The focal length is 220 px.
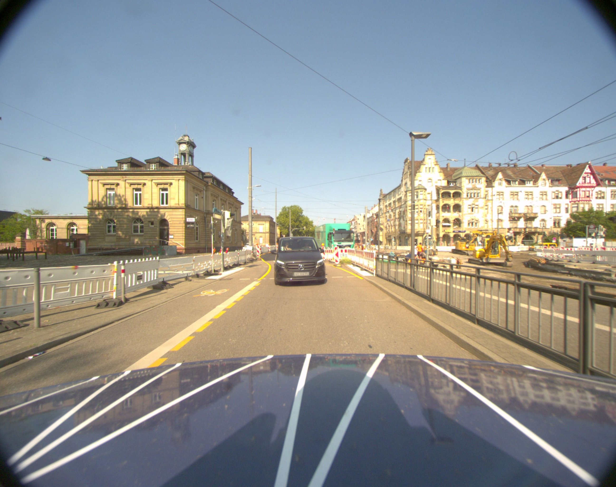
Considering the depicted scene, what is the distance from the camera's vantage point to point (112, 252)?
25.1 metres

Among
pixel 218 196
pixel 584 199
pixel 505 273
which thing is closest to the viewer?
pixel 505 273

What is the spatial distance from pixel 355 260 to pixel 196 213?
24268 millimetres

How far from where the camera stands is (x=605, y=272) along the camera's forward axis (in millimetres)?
11647

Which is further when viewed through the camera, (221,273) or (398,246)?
(398,246)

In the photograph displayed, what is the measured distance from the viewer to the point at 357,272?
1134cm

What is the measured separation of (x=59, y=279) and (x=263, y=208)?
2297cm

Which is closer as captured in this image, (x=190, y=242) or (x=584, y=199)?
(x=190, y=242)

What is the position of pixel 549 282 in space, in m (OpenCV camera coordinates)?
(12.79, 1.96, 11.50)

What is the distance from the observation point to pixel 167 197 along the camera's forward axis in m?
30.5

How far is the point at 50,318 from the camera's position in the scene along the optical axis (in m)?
5.01

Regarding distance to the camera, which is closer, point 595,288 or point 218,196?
point 595,288

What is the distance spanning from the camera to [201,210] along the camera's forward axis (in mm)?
30469

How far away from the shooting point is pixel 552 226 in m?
54.0

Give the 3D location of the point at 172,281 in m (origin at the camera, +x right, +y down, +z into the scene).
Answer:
(-5.49, 1.43, 8.66)

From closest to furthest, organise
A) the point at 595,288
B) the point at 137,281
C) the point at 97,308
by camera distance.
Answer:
1. the point at 97,308
2. the point at 137,281
3. the point at 595,288

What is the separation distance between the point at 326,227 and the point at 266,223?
55.9 meters

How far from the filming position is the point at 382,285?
24.9ft

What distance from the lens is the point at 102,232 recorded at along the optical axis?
26778 millimetres

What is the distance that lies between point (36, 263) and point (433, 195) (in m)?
66.8

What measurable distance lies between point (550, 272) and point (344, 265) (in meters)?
14.7

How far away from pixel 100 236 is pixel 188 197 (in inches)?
462

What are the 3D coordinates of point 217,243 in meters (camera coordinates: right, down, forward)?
(-14.53, -0.45, 34.32)
